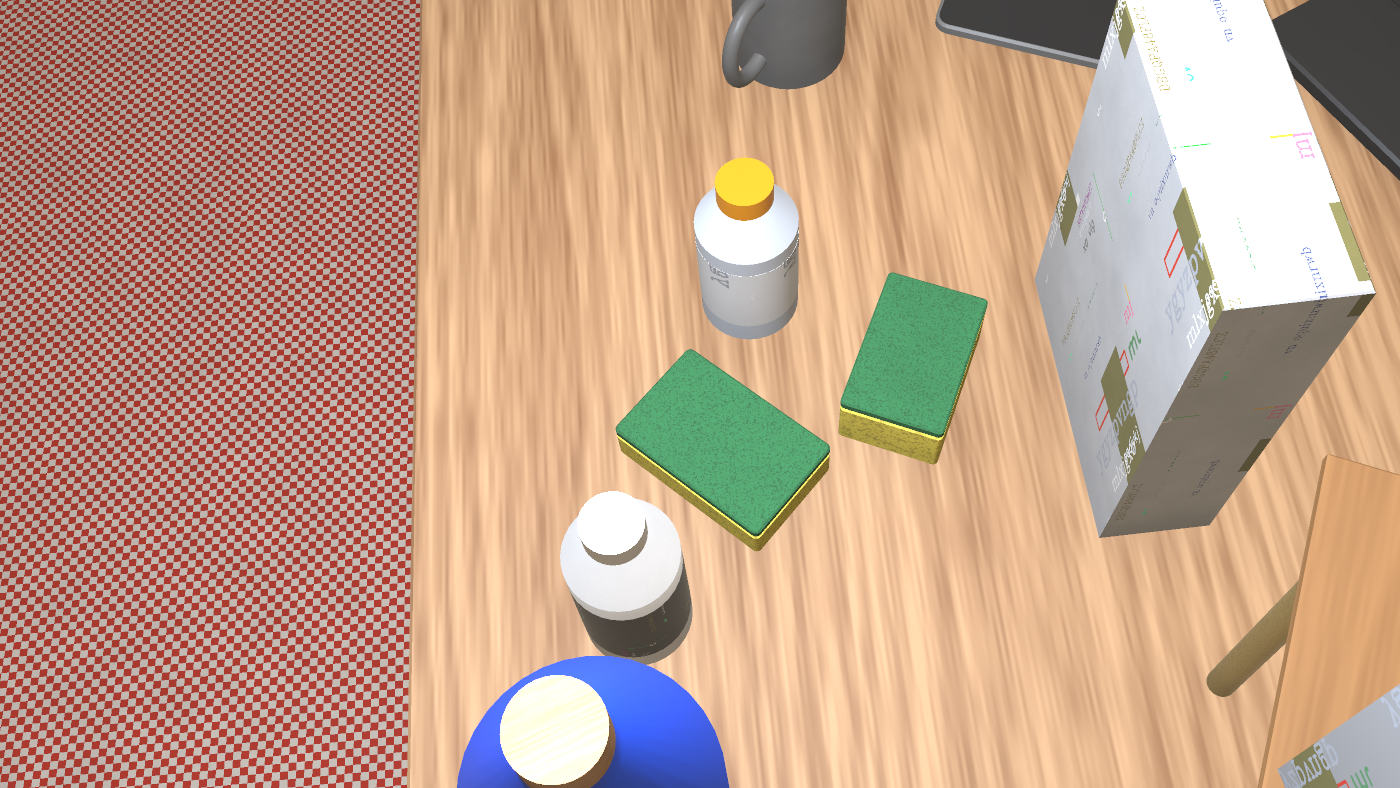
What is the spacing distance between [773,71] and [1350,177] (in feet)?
1.140

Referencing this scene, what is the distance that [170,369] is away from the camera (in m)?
1.847

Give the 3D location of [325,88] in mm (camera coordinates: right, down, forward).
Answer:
(-557, -455, 2056)

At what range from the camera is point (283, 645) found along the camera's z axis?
1.660 m

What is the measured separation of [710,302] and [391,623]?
1026 millimetres

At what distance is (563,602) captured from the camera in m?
0.720

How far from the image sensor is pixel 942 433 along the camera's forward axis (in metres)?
0.709

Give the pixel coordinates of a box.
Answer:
[1191, 262]

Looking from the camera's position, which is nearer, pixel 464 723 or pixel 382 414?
pixel 464 723

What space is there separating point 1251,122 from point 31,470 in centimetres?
166.0

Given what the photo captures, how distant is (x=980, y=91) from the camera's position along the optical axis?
2.813 feet

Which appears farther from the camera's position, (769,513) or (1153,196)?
(769,513)

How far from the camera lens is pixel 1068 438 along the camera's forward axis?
0.746 metres

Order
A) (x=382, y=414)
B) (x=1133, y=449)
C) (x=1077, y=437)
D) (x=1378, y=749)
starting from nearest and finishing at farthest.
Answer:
(x=1378, y=749)
(x=1133, y=449)
(x=1077, y=437)
(x=382, y=414)

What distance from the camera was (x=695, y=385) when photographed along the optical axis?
0.742 metres

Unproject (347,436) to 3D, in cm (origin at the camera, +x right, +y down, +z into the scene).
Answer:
(-45.6, 5.5, 178.6)

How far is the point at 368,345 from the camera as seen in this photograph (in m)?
1.847

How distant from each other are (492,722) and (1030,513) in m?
0.377
